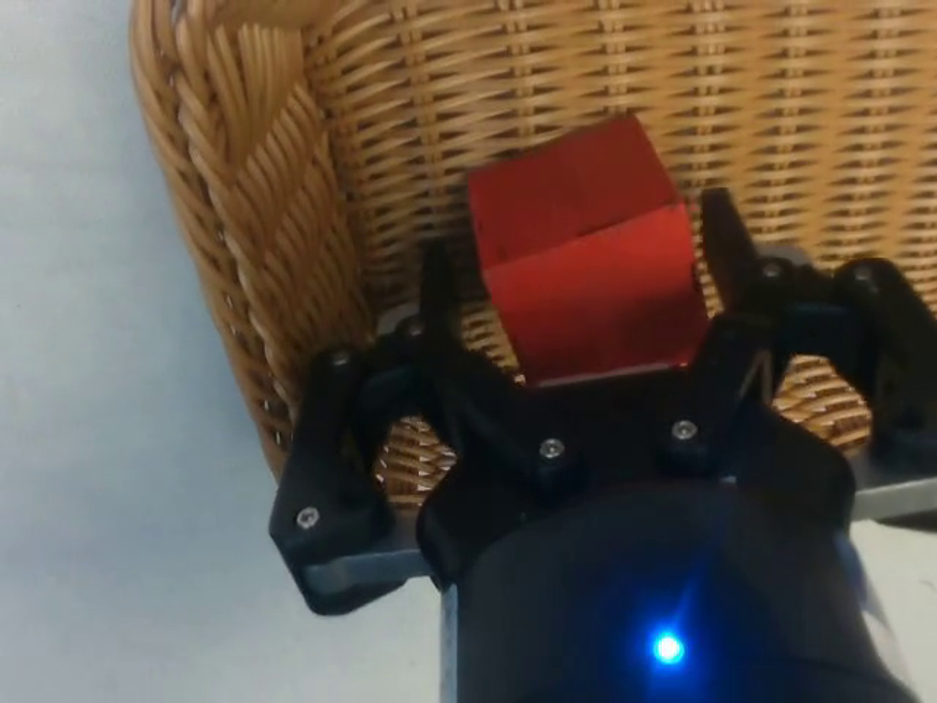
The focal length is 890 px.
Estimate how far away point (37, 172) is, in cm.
25.0
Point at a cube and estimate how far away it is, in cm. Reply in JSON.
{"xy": [586, 243], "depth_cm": 20.7}
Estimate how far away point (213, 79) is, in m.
0.180
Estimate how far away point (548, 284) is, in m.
0.213
